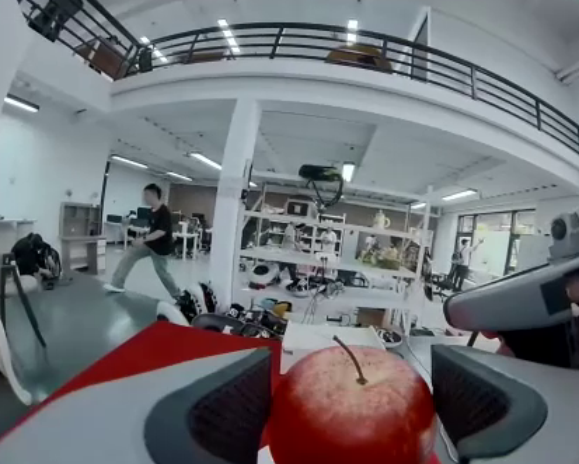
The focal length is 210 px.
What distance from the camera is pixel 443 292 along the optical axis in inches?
164.13

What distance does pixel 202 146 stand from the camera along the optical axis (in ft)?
16.117

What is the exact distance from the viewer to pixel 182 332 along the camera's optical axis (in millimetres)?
604

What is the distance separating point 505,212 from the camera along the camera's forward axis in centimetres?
368.9

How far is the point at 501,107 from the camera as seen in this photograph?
1.776m

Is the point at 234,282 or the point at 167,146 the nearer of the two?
the point at 234,282

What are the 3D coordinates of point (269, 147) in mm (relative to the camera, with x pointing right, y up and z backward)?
(-455, 1746, -4410)

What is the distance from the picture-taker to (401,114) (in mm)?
1889

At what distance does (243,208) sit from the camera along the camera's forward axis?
2365 millimetres

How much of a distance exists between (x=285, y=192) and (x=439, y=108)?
160.14 inches

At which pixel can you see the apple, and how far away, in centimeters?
[348,429], 5.0 centimeters

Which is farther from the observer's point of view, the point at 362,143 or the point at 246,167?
the point at 362,143

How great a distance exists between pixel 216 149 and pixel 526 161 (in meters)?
5.909

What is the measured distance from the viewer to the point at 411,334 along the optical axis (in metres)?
2.045

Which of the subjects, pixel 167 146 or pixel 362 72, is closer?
pixel 362 72

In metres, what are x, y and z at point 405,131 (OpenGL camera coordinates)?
(1.290, 1.227, -2.103)

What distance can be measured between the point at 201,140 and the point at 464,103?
15.780ft

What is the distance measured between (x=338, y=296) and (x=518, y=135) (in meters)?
3.110
